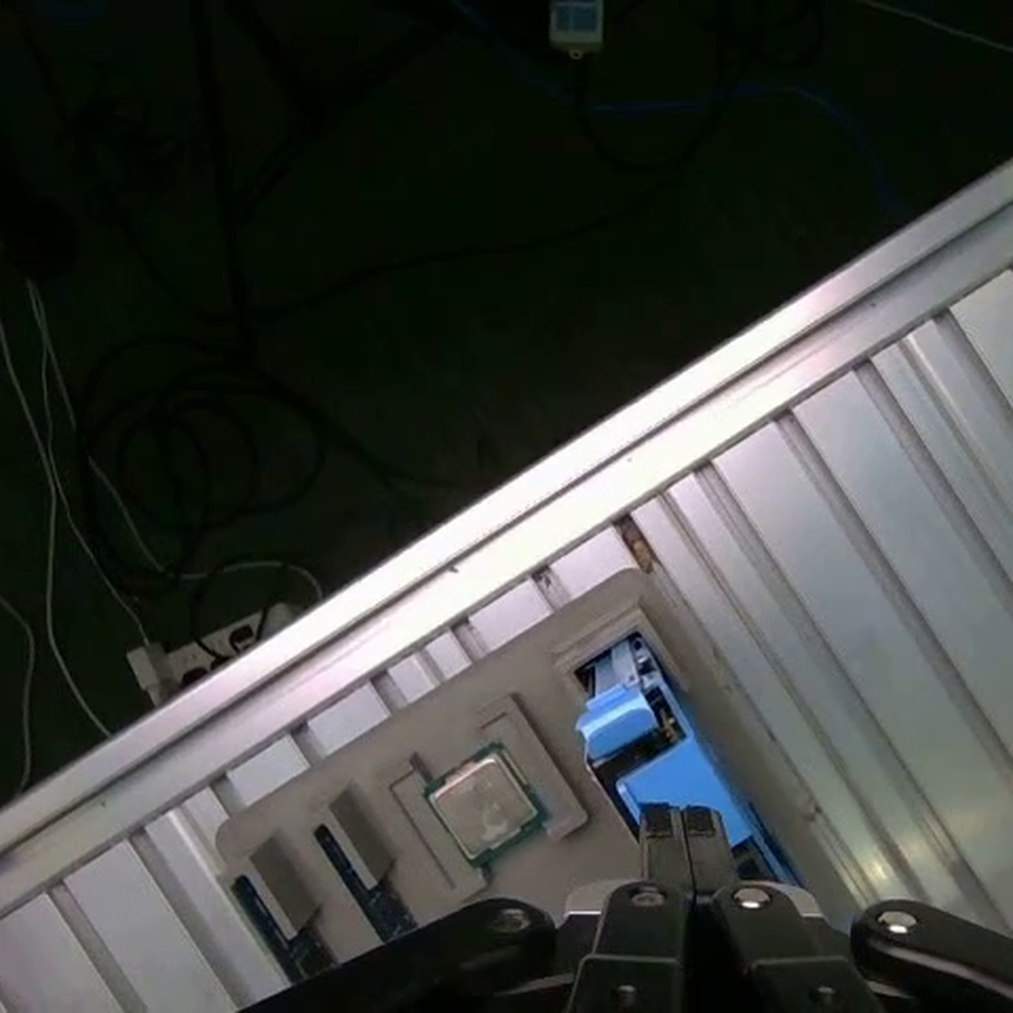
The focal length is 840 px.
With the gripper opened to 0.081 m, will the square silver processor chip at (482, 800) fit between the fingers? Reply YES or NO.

YES

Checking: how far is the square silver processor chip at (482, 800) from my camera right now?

12.8 in

